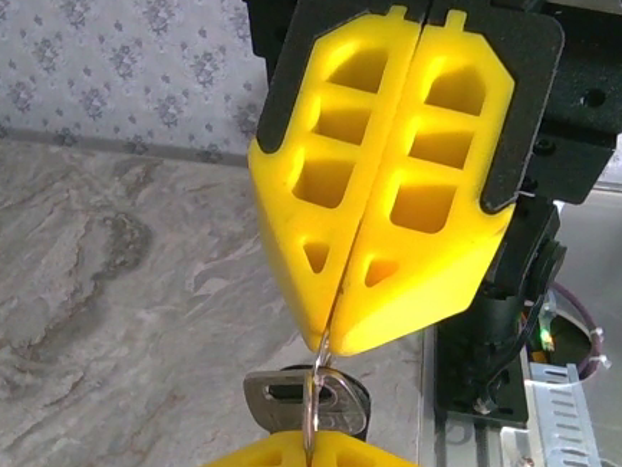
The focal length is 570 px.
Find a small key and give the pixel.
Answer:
(292, 400)

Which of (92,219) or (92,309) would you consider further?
(92,219)

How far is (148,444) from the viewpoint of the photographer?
15.67 inches

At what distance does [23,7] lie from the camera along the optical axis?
29.50 inches

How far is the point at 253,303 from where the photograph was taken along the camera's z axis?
0.524 metres

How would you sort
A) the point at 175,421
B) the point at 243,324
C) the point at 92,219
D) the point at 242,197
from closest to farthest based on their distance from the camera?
the point at 175,421
the point at 243,324
the point at 92,219
the point at 242,197

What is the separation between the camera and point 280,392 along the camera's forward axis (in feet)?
0.350

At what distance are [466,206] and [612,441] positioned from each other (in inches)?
16.00

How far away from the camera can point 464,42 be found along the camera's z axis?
0.108 m

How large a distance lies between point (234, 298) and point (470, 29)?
0.445m

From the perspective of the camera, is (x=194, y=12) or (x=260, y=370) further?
(x=194, y=12)

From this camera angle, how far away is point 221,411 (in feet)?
1.393

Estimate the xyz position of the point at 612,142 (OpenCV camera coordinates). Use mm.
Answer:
(77, -23, 145)

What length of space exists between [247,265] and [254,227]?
6.6 centimetres

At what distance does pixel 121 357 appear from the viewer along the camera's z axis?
464mm

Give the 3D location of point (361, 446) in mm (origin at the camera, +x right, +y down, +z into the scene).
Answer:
(7, 31, 82)

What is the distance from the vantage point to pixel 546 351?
49.6 cm

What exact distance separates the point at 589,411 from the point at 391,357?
159 mm
